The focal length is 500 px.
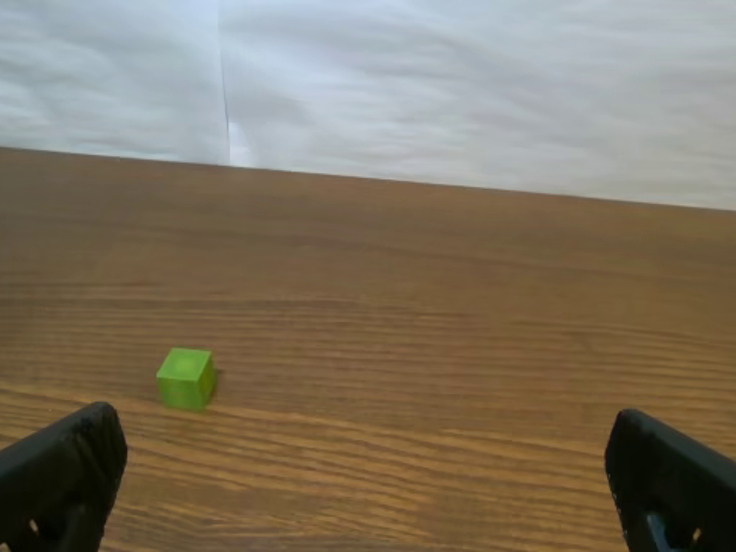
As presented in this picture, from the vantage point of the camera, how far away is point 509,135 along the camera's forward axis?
59.2 centimetres

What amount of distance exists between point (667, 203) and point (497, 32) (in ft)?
0.980

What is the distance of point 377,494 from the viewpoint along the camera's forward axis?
272mm

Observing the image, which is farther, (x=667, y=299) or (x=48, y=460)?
(x=667, y=299)

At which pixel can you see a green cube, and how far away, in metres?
(184, 377), 0.306 metres

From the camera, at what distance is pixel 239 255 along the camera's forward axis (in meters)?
0.467

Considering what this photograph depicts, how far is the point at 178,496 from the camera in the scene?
0.262m

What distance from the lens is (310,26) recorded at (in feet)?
1.789

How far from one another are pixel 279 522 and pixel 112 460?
7.27 inches

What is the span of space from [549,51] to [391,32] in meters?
0.170

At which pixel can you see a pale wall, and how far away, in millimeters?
[488, 92], 568 millimeters

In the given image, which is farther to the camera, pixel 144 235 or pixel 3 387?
pixel 144 235

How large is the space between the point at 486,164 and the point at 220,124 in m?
0.330

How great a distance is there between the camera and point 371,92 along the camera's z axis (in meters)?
0.579

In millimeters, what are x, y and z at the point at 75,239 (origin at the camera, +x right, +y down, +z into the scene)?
(-279, -34, 474)

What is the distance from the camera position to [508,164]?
612mm

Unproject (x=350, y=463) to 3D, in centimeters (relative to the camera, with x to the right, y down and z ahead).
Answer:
(-1.0, 10.8, 28.7)

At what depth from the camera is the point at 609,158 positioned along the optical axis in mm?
596

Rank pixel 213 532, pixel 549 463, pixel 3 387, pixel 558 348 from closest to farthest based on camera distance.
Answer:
pixel 213 532, pixel 549 463, pixel 3 387, pixel 558 348
